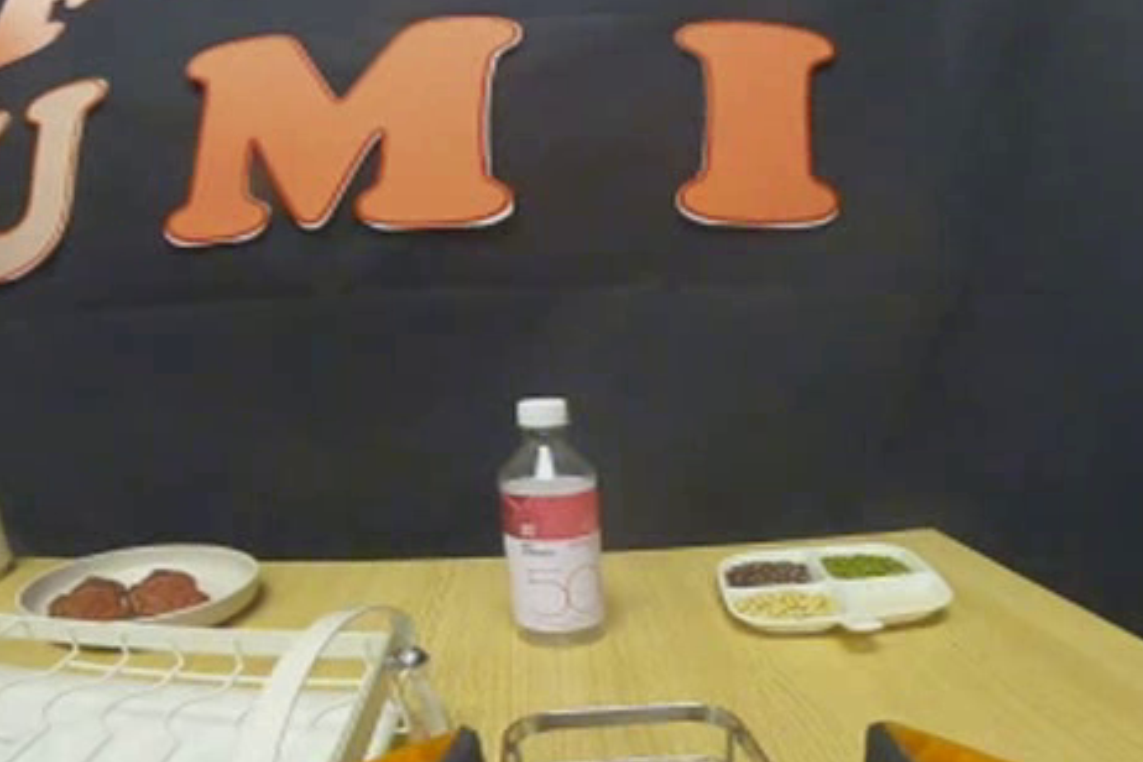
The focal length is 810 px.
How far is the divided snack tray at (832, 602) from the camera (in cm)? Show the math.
True size ≈ 16.3 cm
Edge pixels: (721, 592), (946, 583)
Apparent size = √((946 - 721)² + (592 - 583)²) = 225 px
Depth = focal length · true size / apparent size = 810 · 16.3 / 225 = 58.7 cm
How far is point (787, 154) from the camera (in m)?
0.723
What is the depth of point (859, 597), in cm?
53.8
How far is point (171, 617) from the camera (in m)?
0.471
